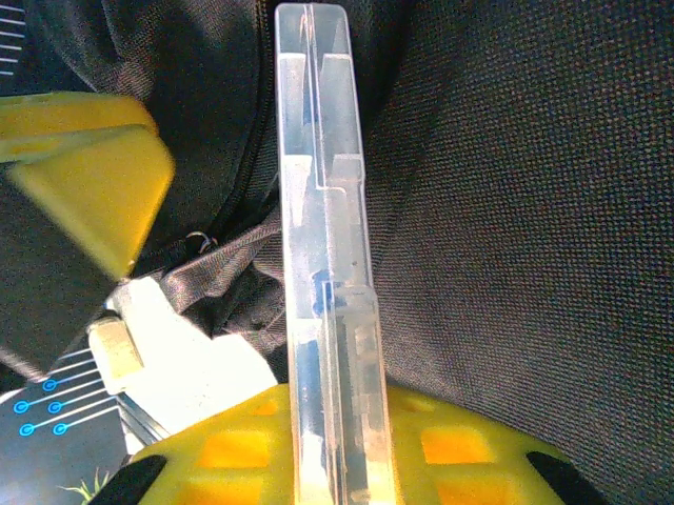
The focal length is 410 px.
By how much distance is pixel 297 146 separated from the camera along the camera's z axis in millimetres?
84

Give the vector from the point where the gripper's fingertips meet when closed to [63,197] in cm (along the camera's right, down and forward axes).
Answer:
(-6.5, -4.8, 0.2)

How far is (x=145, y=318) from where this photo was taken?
49.2 centimetres

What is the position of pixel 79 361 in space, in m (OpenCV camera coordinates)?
(-0.417, 0.169, 0.657)

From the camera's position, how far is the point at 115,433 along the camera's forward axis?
695mm

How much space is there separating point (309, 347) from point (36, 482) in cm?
78.9

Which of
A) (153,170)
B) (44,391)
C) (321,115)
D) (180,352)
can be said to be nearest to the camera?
(321,115)

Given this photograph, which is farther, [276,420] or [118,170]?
[118,170]

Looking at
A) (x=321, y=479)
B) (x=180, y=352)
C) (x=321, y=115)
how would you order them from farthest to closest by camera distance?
(x=180, y=352) > (x=321, y=115) > (x=321, y=479)

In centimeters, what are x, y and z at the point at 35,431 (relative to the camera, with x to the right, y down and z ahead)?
(-46.1, 26.7, 62.0)

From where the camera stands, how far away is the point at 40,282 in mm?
98

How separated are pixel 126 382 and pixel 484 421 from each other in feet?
1.83

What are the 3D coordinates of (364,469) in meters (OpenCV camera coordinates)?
(0.004, 0.034, 0.065)

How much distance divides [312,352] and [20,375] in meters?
0.09

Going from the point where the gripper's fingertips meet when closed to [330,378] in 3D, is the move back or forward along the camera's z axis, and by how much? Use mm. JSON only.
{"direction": "back", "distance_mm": 23}

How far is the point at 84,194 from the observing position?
0.10m

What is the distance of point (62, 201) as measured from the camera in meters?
0.10

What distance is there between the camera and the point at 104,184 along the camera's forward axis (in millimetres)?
103

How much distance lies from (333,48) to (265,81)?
58 mm

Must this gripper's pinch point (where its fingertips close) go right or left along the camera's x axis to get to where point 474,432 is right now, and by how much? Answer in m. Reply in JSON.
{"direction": "right", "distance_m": 0.022}

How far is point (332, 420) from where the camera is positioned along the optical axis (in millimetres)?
67

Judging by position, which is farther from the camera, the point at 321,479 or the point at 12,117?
the point at 12,117

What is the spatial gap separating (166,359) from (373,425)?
45.4 centimetres

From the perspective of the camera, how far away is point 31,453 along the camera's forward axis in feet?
2.03

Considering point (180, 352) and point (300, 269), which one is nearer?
point (300, 269)

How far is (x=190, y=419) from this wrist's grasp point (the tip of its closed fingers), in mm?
413

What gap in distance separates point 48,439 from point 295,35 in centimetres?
77.3
